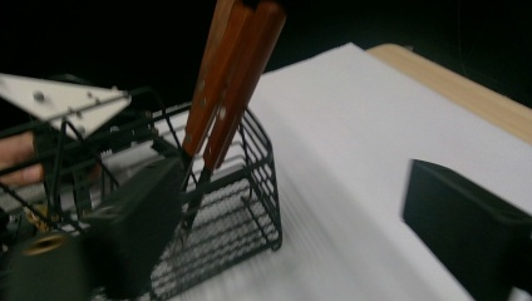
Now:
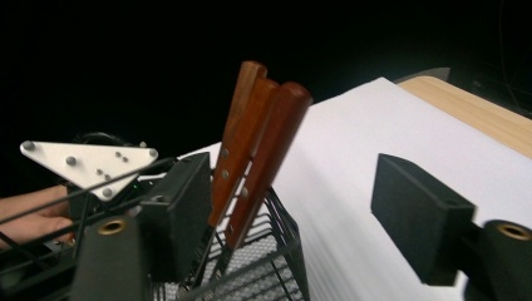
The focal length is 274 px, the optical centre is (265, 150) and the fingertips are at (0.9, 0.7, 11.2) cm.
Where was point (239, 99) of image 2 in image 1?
[215, 30]
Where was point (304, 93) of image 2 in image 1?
[280, 9]
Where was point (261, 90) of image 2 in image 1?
[238, 16]
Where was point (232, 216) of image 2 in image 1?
[211, 137]
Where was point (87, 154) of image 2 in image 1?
[56, 92]
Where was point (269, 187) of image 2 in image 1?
[245, 106]
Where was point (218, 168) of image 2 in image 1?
[196, 101]
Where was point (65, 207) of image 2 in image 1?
[33, 154]
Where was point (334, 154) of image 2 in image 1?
[306, 112]
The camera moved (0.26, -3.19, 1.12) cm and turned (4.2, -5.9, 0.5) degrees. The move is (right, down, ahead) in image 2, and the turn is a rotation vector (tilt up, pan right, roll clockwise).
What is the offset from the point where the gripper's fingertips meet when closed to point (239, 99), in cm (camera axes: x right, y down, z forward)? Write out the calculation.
Match in image 1: (215, 30)
Lens distortion: small
Corrected for the turn = (215, 30) rotated by (-4.2, 5.9, -0.5) degrees = (244, 55)
Shift in y = 55 - 99 = -44 px
Pixels from centre = 55 - 150 = -95 px
Depth = (focal length · move down - pixels from centre · move ahead) / shift = (274 · (-3.19) - (-95) · 1.12) / (-44) = (-874.06 - (-106.4)) / (-44) = -767.66 / (-44) = 17.4 cm
Right of the camera = (x - centre x) · depth / focal length = (239 - 265) · 17.4 / 274 = -1.7 cm
Down from the camera = (y - centre y) · depth / focal length = (99 - 150) · 17.4 / 274 = -3.2 cm
From the fingertips = (right, down, depth) - fingertips = (-1.7, -3.2, 17.4) - (0.9, 0.7, 11.2) = (-2.6, -3.9, 6.2) cm
Between the fingers? no
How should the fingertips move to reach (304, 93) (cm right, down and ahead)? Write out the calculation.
Match in image 1: (280, 9)
Lens distortion: small
Corrected for the turn = (280, 9) rotated by (-4.2, 5.9, -0.5) degrees = (306, 32)
Shift in y = 32 - 93 = -61 px
Pixels from centre = 32 - 150 = -118 px
Depth = (focal length · move down - pixels from centre · move ahead) / shift = (274 · (-3.19) - (-118) · 1.12) / (-61) = (-874.06 - (-132.16)) / (-61) = -741.9 / (-61) = 12.2 cm
Right of the camera = (x - centre x) · depth / focal length = (304 - 265) · 12.2 / 274 = 1.7 cm
Down from the camera = (y - centre y) · depth / focal length = (93 - 150) · 12.2 / 274 = -2.5 cm
From the fingertips = (right, down, depth) - fingertips = (1.7, -2.5, 12.2) - (0.9, 0.7, 11.2) = (0.8, -3.2, 1.0) cm
Between the fingers? no
